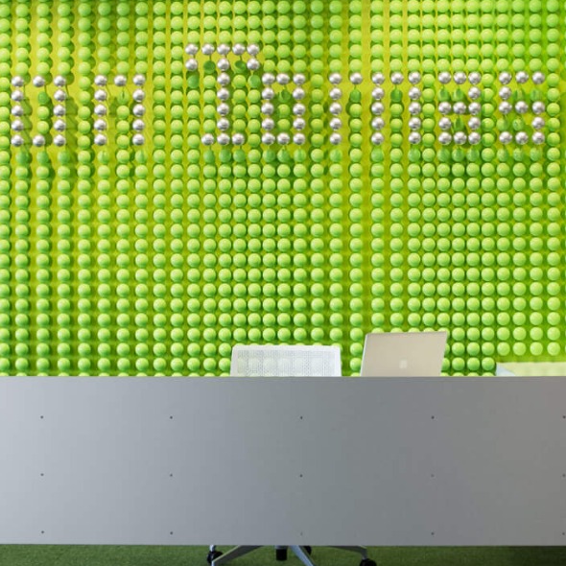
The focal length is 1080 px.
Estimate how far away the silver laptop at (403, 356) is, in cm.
473.0
